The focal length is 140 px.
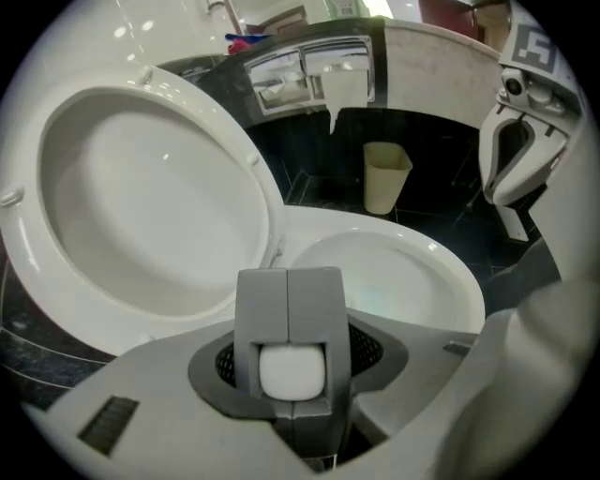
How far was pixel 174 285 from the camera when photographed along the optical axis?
0.14 metres

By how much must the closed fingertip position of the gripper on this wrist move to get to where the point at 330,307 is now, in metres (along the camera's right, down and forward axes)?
(0.011, -0.015, -0.037)

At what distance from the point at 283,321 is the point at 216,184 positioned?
203 millimetres

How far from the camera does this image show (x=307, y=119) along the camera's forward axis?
72.3cm

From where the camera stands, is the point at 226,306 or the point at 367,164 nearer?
the point at 226,306

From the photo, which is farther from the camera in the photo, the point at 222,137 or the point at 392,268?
the point at 392,268

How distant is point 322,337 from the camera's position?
0.07 metres

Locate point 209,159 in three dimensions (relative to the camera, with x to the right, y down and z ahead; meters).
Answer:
(-0.120, -0.108, 0.162)

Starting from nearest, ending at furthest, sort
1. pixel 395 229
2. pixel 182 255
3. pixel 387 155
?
pixel 182 255
pixel 395 229
pixel 387 155

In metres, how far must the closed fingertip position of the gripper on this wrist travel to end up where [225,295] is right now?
0.13

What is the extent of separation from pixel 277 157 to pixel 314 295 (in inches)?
34.85

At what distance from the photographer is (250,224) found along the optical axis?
218 millimetres

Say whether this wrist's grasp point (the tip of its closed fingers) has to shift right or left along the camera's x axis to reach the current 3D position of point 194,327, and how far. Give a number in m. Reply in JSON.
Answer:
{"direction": "left", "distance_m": 0.125}

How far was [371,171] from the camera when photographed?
1.756 feet

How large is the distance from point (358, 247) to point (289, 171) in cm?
82.1

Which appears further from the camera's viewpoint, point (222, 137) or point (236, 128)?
point (236, 128)

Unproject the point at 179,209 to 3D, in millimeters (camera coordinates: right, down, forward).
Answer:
(-160, -39, 159)

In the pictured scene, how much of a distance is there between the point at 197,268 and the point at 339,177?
3.494 feet

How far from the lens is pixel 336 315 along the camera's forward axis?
0.234ft

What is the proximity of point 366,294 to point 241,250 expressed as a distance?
0.38 metres

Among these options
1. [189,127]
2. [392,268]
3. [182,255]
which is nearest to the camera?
[189,127]

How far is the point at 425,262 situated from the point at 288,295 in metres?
0.33

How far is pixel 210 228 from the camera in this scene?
0.20m

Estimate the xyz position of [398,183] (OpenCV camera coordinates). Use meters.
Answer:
(0.452, -0.245, 0.526)

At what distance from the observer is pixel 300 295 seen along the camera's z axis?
0.08 meters

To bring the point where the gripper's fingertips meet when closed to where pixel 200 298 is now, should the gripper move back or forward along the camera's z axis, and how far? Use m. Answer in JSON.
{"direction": "forward", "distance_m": 0.043}

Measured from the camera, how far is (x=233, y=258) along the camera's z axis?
220 mm
